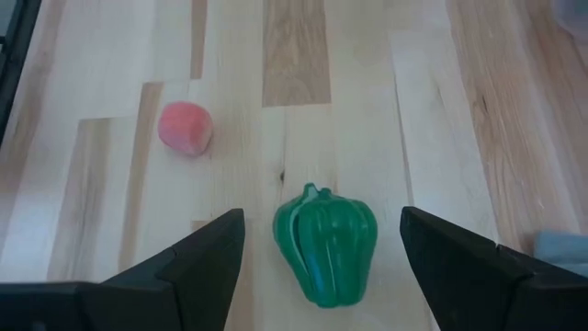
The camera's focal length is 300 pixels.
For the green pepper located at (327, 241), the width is 4.7cm.
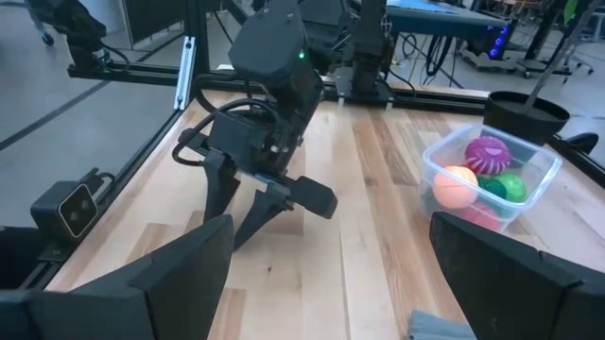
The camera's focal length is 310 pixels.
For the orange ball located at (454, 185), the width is 4.7cm.
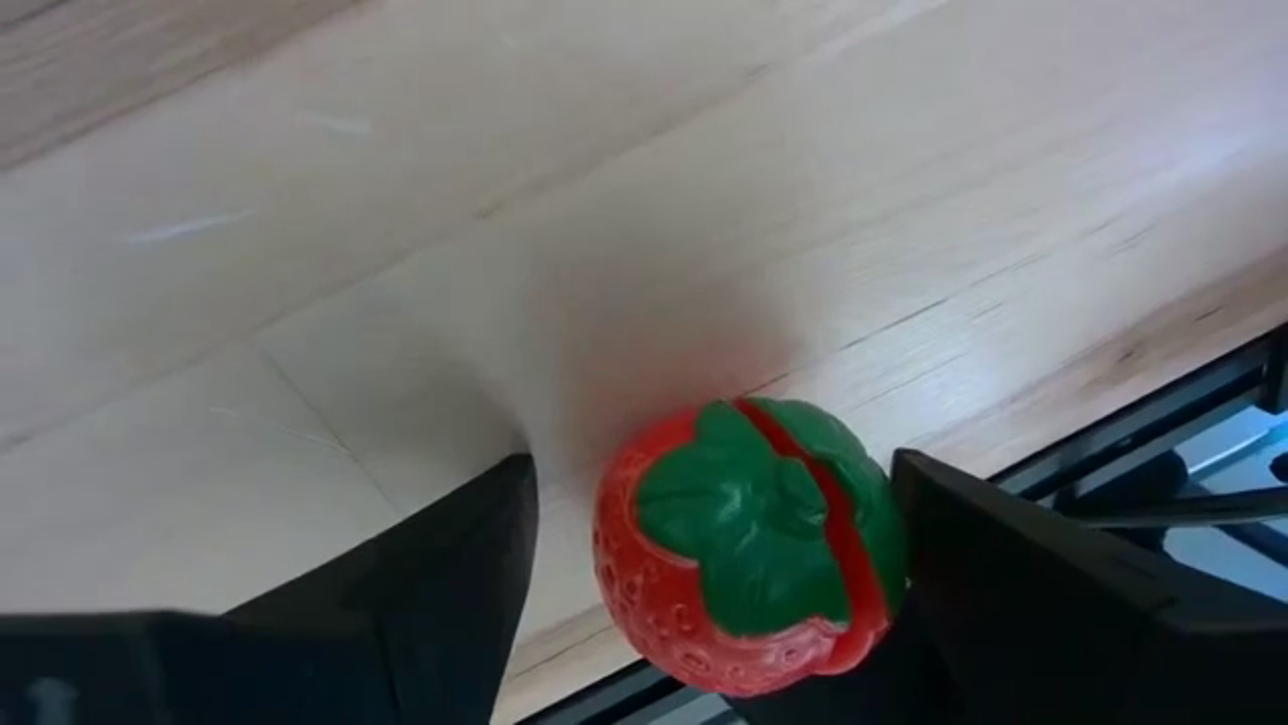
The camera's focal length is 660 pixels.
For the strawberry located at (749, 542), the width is 4.3cm.
